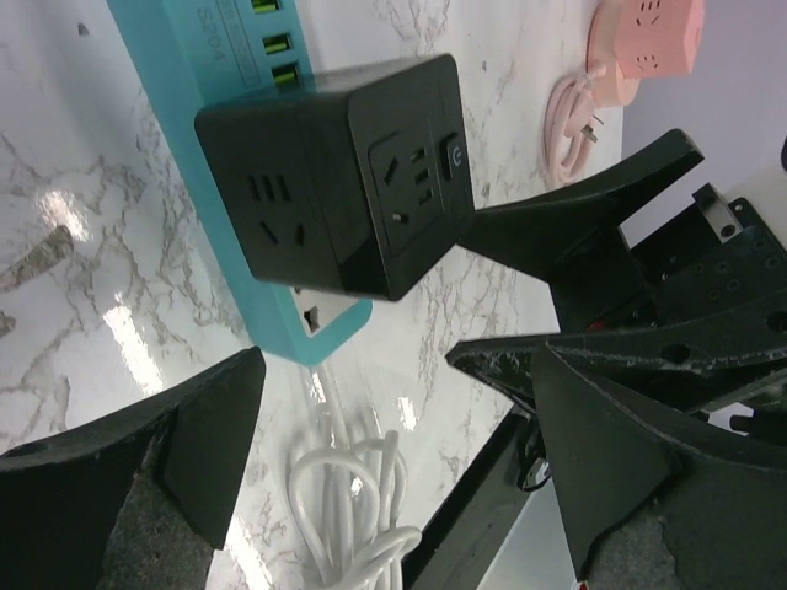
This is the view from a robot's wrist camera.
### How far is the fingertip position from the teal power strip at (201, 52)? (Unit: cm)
10.9 cm

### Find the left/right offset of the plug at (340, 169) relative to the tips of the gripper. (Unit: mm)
left by 13 mm

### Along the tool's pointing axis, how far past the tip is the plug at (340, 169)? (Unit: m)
0.020 m

